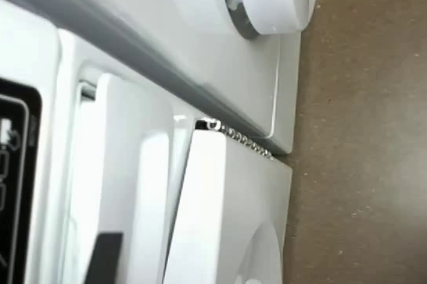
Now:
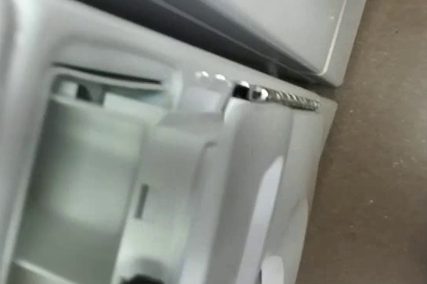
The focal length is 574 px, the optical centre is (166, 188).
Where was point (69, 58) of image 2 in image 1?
[86, 75]
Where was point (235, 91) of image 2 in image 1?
[197, 125]
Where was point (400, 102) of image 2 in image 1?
[345, 160]
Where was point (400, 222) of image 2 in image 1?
[370, 266]
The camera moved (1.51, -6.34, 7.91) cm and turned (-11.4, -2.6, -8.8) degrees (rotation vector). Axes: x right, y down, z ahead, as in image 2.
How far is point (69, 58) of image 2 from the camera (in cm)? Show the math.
In image 1: (86, 75)
Lens distortion: small
Corrected for the turn = (86, 75) rotated by (11.4, 2.6, 8.8) degrees = (137, -59)
Parallax in y = -59 - 58 = -117 px
Pixels from centre = -59 - 188 = -247 px
Depth = (focal length * move down - pixels from centre * move ahead) / parallax = (574 * (-6.34) - (-247) * 7.91) / (-117) = (-3639.16 - (-1953.77)) / (-117) = -1685.39 / (-117) = 14.4 cm
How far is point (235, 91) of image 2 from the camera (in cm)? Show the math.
In image 1: (197, 125)
Lens distortion: small
Corrected for the turn = (197, 125) rotated by (11.4, 2.6, 8.8) degrees = (244, 13)
Parallax in y = 13 - 91 = -78 px
Pixels from centre = 13 - 188 = -175 px
Depth = (focal length * move down - pixels from centre * move ahead) / parallax = (574 * (-6.34) - (-175) * 7.91) / (-78) = (-3639.16 - (-1384.25)) / (-78) = -2254.91 / (-78) = 28.9 cm
